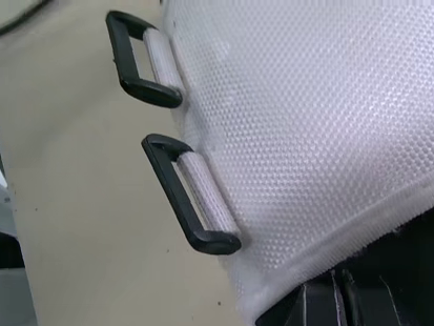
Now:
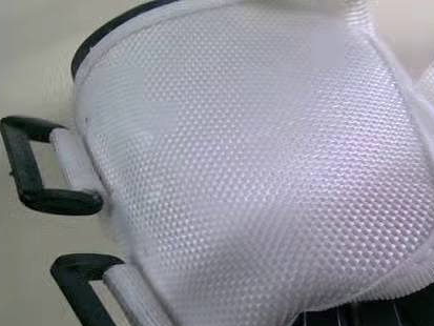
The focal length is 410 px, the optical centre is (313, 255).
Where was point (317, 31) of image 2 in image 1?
out of view
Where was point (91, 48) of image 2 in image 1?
out of view
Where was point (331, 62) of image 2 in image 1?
out of view
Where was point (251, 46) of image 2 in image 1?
out of view
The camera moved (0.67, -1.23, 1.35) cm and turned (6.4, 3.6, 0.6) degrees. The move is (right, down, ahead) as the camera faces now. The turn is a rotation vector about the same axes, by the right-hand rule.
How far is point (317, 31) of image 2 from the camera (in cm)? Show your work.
Match in image 1: out of view, so can't triangulate
Depth ~ 9.6 cm
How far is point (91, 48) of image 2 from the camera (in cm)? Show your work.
Match in image 1: out of view, so can't triangulate
Depth ~ 10.3 cm
